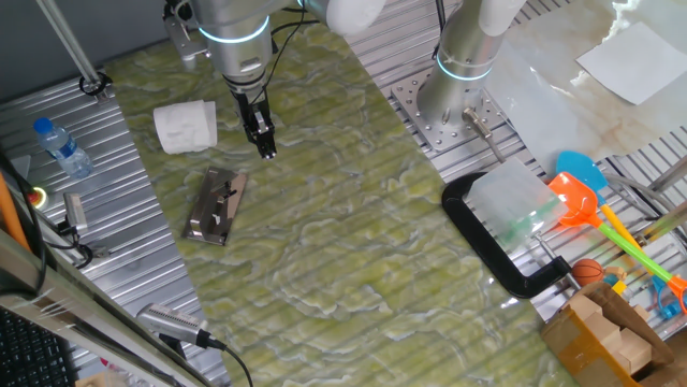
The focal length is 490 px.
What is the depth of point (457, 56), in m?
1.033
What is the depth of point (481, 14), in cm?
91.5
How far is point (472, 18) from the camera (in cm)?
94.4
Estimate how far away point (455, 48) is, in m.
1.023
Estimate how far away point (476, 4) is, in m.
0.908
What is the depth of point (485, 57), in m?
1.028
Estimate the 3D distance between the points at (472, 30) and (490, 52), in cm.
7.7
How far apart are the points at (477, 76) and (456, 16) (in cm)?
15.0
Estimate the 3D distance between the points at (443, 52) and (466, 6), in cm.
13.2
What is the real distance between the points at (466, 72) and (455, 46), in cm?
6.9
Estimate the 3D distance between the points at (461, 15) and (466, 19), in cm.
1.7
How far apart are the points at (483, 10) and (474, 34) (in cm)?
7.3
